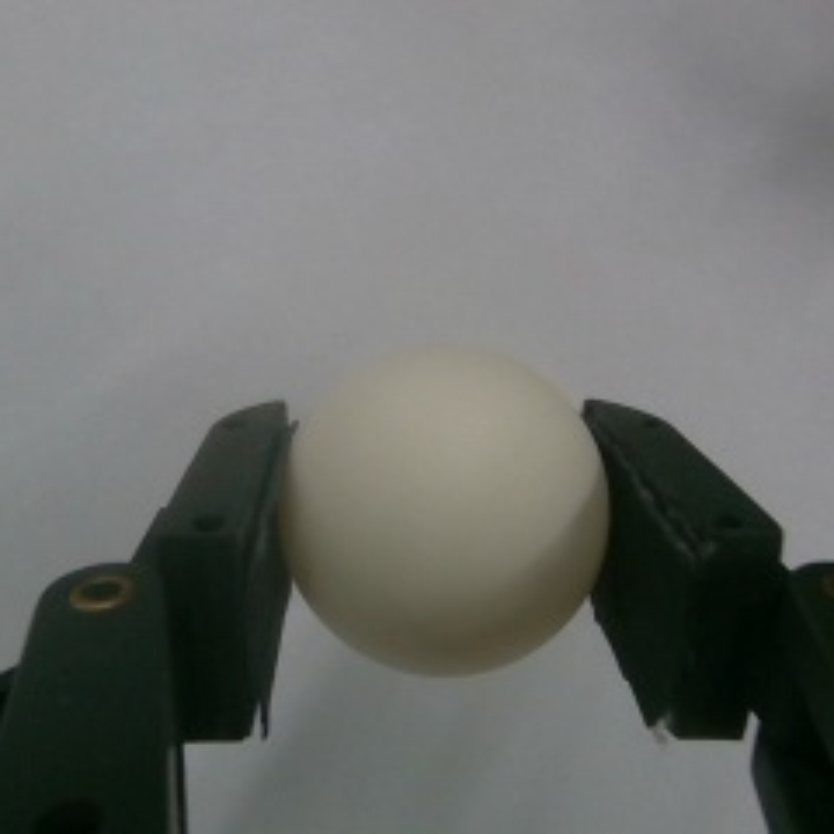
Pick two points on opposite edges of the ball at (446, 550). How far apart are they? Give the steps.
Physical size ≈ 3.3 cm
Edges: (446, 352), (446, 675)
Apparent size = 675 - 352 = 323 px
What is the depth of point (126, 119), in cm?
22.7
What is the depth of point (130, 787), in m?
0.051
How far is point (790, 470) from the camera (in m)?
0.221
